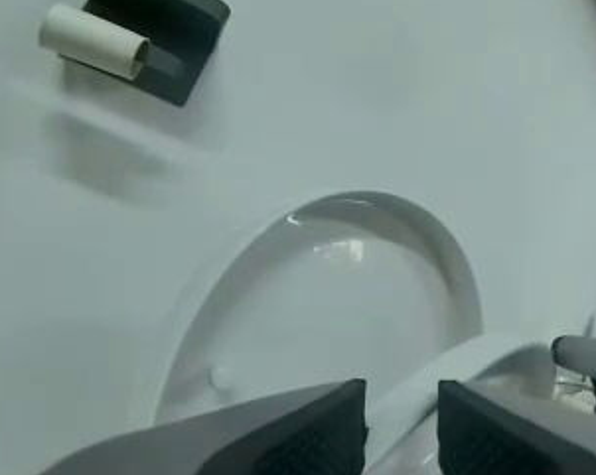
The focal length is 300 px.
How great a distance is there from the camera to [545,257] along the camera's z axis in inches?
31.37

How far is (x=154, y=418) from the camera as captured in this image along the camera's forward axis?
0.154 meters

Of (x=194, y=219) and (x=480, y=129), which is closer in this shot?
(x=194, y=219)

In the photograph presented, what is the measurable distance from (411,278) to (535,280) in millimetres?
854

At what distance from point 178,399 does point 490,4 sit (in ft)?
2.920

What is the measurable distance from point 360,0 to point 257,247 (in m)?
0.444

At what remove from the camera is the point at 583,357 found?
0.125 meters

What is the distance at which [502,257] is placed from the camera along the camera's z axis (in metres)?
0.667

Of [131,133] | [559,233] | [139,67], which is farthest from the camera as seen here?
[559,233]

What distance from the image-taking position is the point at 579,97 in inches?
29.47

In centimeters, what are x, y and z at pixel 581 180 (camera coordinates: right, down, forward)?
(114.2, -25.5, 85.3)

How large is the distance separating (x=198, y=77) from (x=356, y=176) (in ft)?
0.852

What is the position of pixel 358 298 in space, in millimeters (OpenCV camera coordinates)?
(52, 55, 259)

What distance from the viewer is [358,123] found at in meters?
0.443

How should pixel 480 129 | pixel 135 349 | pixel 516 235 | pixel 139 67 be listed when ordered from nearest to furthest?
pixel 139 67, pixel 135 349, pixel 480 129, pixel 516 235

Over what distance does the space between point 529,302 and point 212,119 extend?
1055 mm

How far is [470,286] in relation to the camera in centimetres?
29.5

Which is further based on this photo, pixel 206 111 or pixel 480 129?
pixel 480 129

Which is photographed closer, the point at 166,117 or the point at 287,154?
the point at 166,117

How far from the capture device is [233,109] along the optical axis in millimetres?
377

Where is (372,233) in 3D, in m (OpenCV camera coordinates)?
(0.065, -0.004, 0.262)

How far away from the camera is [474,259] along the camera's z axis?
24.27 inches

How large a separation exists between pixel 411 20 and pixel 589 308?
1950 millimetres
